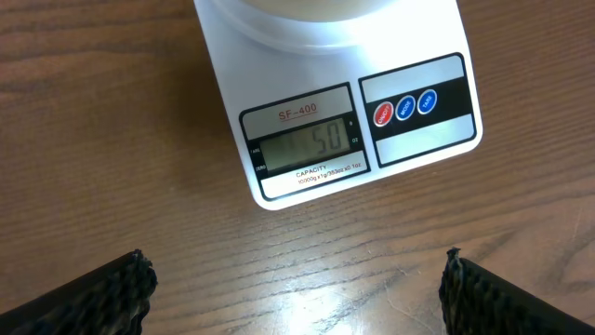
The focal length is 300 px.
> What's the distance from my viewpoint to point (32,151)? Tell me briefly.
The distance between the lens and point (32,151) is 18.0 cm.
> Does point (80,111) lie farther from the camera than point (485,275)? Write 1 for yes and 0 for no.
1
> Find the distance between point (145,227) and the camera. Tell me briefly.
Point (145,227) is at a depth of 18.7 cm.
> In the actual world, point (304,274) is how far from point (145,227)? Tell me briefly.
From point (304,274) to point (145,227) it is 10.4 cm.
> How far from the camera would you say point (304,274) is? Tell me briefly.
By my estimate, point (304,274) is 19.6 cm from the camera.
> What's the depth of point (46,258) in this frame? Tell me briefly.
Along the camera's viewing axis, point (46,258) is 18.2 cm out.
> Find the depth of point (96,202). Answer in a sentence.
Seen from the camera, point (96,202) lies at a depth of 18.4 cm.
